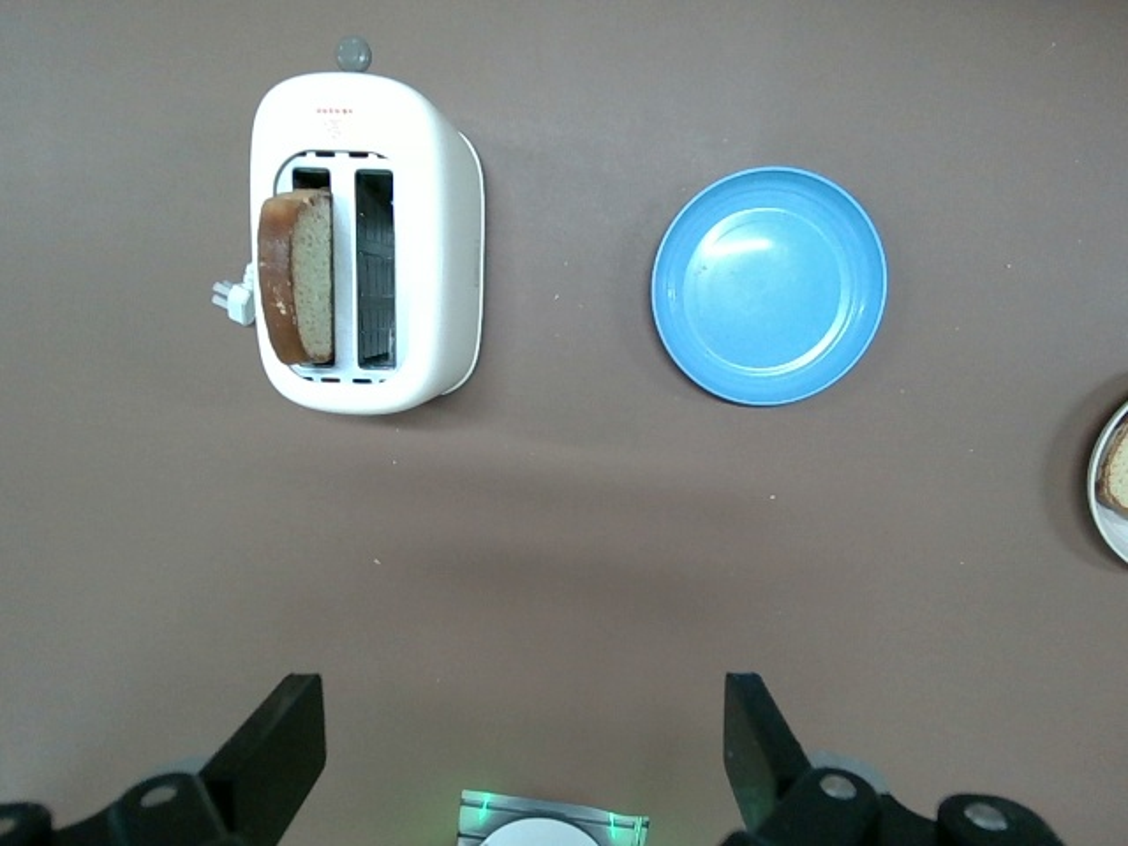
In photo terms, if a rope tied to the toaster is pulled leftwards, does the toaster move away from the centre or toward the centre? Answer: Away from the centre.
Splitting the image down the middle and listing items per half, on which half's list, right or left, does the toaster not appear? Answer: Right.
